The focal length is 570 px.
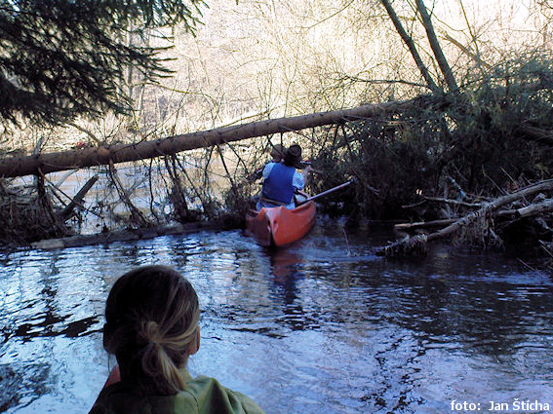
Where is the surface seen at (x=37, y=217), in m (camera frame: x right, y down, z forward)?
(-4.21, 0.19, 10.02)

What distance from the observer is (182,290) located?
1.71 meters

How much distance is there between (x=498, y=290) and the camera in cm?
689

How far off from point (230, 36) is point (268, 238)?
11.7m

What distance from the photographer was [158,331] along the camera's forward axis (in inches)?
65.5

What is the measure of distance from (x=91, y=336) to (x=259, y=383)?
1.97m

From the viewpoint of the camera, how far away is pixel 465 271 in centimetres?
787

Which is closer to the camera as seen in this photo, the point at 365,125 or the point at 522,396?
the point at 522,396

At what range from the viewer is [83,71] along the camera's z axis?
212 inches

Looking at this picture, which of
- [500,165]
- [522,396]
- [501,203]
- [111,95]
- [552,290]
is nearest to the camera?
[522,396]

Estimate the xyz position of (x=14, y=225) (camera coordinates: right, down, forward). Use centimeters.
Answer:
(-449, 32, 974)

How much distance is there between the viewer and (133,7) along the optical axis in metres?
5.17

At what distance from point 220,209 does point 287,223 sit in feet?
7.32

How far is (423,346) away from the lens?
16.9 feet

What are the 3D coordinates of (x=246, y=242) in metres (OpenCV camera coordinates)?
(-0.55, 0.64, 10.40)

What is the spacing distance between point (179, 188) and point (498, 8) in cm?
919

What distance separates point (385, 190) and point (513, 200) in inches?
130

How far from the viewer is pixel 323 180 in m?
12.4

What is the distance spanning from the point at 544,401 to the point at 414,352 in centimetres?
120

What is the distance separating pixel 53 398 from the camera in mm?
4234

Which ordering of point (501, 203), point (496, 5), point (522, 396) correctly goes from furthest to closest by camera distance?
point (496, 5)
point (501, 203)
point (522, 396)

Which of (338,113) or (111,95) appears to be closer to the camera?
(111,95)

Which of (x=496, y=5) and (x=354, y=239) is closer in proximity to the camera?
(x=354, y=239)
